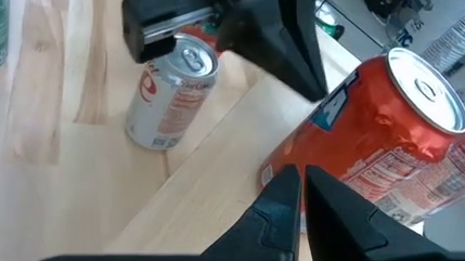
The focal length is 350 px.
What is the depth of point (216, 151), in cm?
23.9
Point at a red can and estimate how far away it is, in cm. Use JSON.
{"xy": [382, 129], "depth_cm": 16.3}
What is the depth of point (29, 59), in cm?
36.9
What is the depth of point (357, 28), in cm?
303.4
